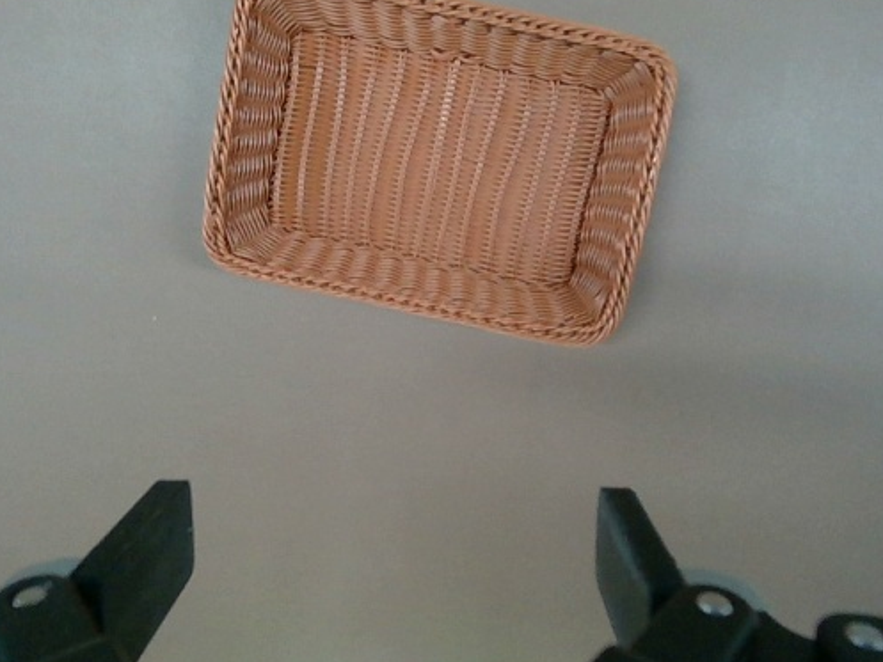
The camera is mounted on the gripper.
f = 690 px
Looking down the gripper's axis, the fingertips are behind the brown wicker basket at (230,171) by 40cm.
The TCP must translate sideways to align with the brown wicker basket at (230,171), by 16cm to the left.
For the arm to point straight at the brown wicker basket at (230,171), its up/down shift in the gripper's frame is 10cm up.
